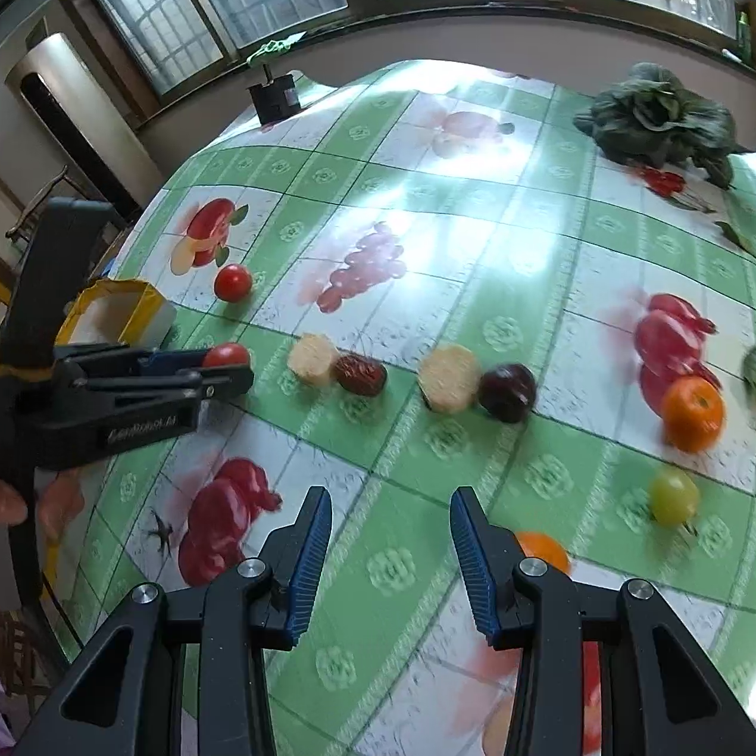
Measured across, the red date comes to 2.1 centimeters.
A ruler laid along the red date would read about 3.0 centimeters.
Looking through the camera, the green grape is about 11.9 centimeters away.
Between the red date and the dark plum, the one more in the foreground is the dark plum.
